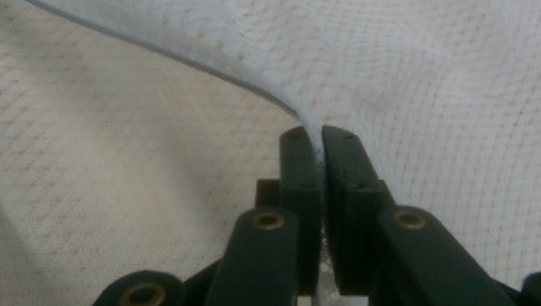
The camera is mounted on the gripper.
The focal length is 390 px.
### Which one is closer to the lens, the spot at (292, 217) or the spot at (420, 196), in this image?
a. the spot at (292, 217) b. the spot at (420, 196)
a. the spot at (292, 217)

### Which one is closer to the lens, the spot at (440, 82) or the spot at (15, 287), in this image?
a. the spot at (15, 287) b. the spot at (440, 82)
a. the spot at (15, 287)

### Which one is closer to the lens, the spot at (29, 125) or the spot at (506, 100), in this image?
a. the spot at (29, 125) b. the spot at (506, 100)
a. the spot at (29, 125)

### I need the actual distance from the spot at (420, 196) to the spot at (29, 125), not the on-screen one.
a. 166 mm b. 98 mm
a. 166 mm

